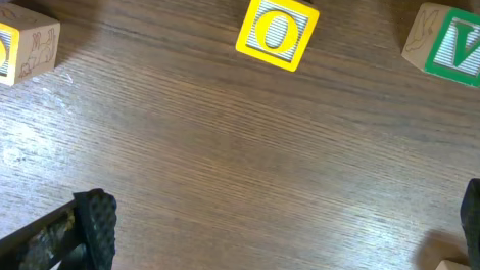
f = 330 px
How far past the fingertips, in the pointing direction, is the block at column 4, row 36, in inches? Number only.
3.0
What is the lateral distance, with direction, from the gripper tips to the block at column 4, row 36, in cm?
12.7 left
